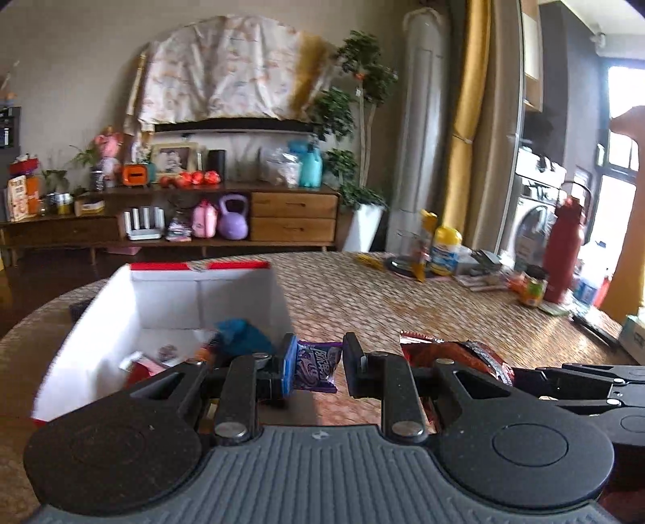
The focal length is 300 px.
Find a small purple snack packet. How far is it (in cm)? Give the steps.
Pixel: (317, 365)
Edge pixels: (315, 391), (320, 342)
Size in pixels = sqrt((320 - 315)^2 + (391 - 342)^2) = 49 px
Physical size ≈ 2.3 cm
Distance from the camera = focal length * physical size / size in pixels = 300 * 2.3 / 49 = 14.1 cm
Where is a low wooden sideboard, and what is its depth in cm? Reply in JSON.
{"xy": [292, 230], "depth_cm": 172.1}
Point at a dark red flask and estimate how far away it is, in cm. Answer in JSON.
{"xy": [564, 250], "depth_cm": 53.9}
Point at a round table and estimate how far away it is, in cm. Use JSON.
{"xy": [363, 298], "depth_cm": 54.7}
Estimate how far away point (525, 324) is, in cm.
49.2
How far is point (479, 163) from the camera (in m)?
1.521
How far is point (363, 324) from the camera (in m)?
0.470
